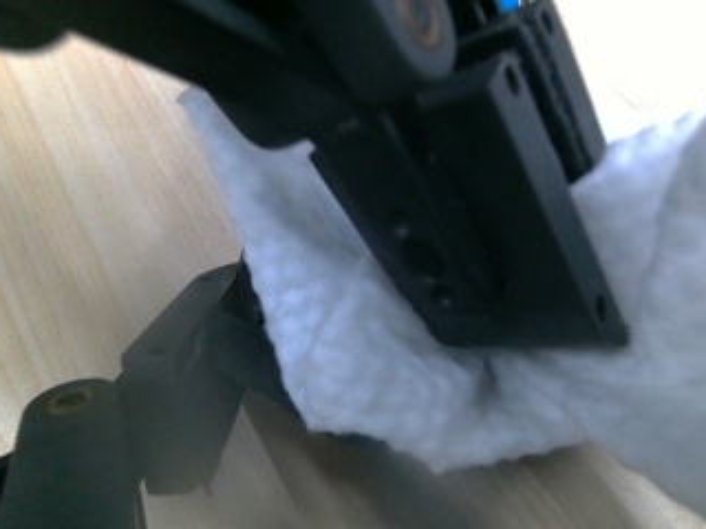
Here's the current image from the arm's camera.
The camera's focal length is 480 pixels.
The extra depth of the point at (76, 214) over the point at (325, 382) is 6.8 cm.
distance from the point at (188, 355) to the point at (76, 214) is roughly 7.6 cm
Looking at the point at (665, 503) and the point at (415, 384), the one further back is the point at (665, 503).
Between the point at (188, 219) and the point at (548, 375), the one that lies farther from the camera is the point at (188, 219).
